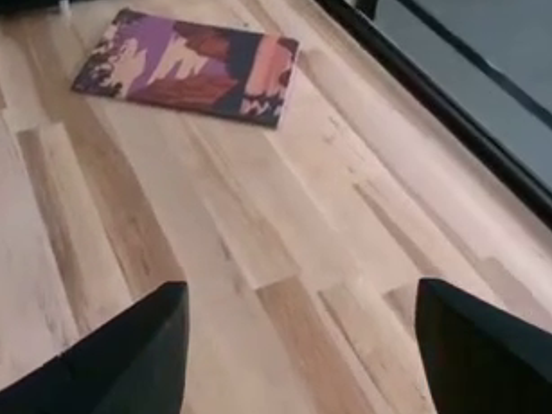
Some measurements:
camera to the surface at column 340, row 245 distance pls
(Unit: millimeters) Tell me briefly.
=> Measured from the camera, the surface at column 340, row 245 is 492 mm away.
From the camera, how far is the surface at column 245, row 238? (Unit: millimeters) Tell me briefly.
=> From the viewpoint of this photo, the surface at column 245, row 238 is 487 mm away.
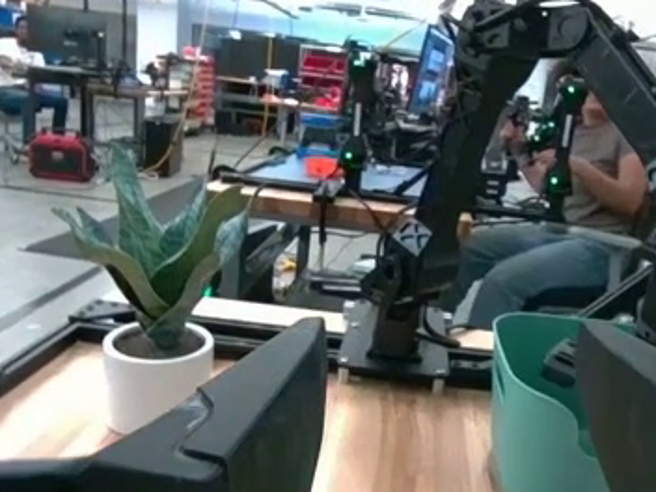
camera to the surface at column 226, row 286 distance pls
(Unit: millimeters) Tell me briefly.
=> Measured from the camera, the surface at column 226, row 286 is 1956 mm away.
From the camera, how far is the surface at column 319, row 215? (Unit: millimeters) Tell me briefly.
=> From the viewpoint of this photo, the surface at column 319, row 215 is 1716 mm away.
